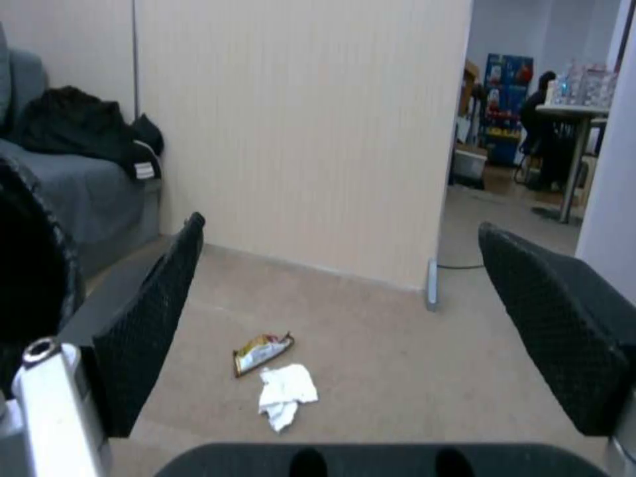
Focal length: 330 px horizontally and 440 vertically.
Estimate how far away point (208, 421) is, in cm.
67.5
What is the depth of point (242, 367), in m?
0.797
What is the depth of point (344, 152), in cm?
129.1
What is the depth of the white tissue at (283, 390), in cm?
79.2
